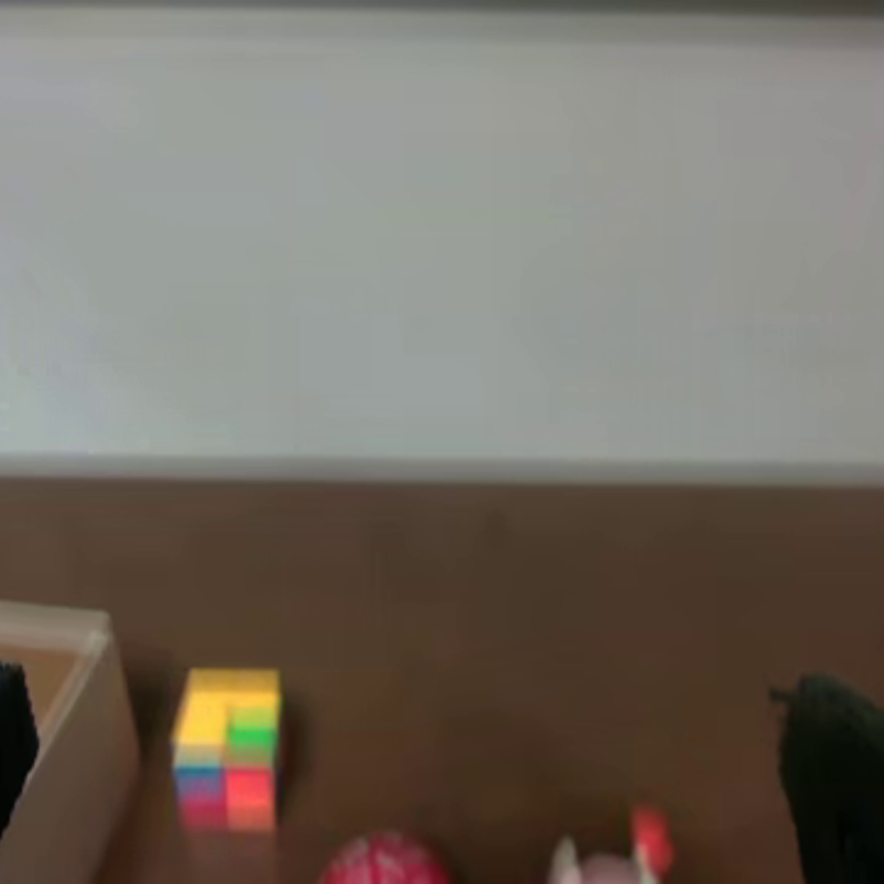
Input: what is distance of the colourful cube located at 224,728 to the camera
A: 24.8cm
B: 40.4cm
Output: B: 40.4cm
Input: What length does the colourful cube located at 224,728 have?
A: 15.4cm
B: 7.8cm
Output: B: 7.8cm
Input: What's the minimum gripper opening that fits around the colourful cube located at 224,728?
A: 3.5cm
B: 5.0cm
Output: B: 5.0cm
